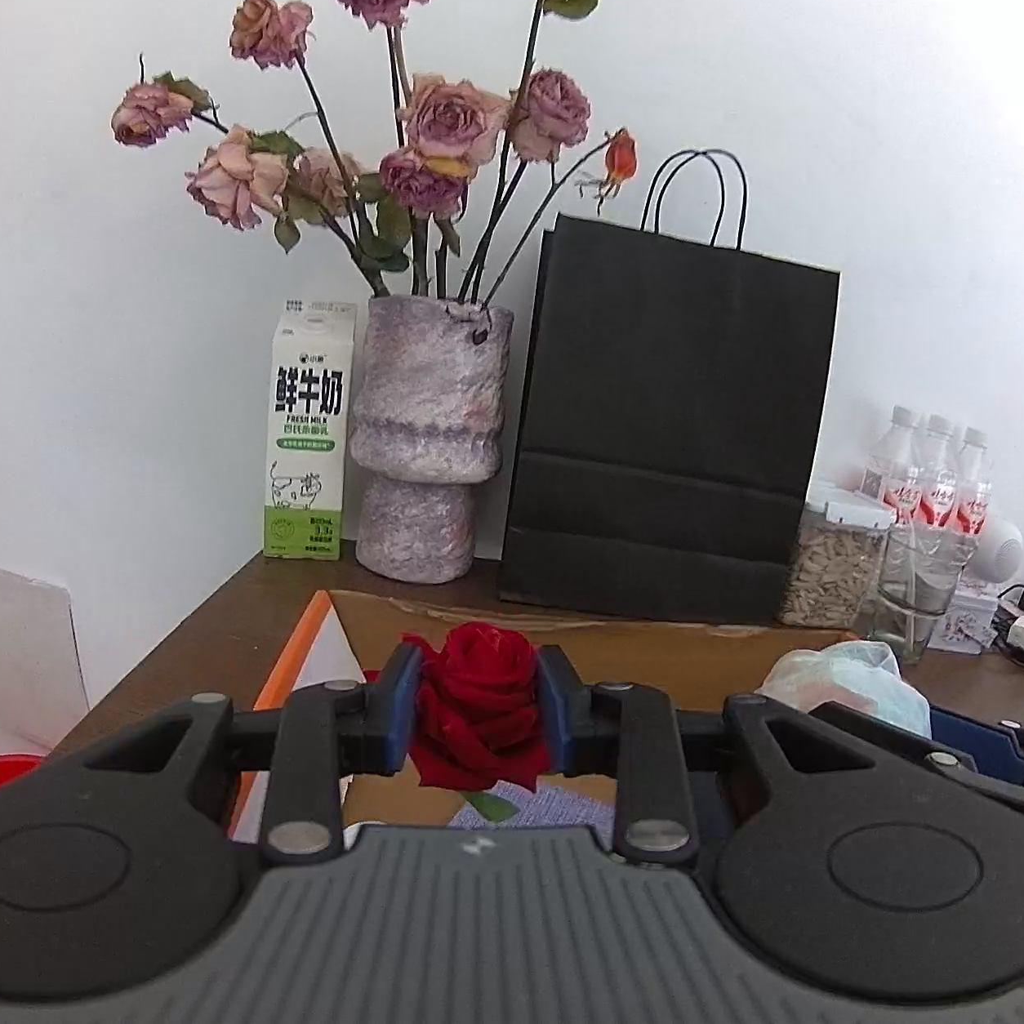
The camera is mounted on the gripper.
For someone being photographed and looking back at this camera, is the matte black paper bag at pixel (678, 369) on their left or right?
Left.
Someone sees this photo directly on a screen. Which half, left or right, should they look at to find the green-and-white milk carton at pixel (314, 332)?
Left.
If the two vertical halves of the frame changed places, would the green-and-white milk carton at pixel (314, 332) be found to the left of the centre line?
No.
